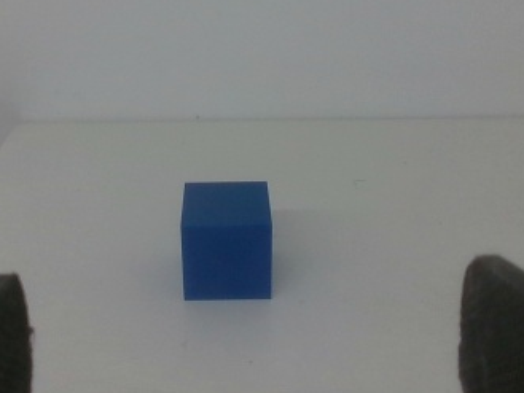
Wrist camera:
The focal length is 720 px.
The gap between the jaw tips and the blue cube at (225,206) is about 30 centimetres.
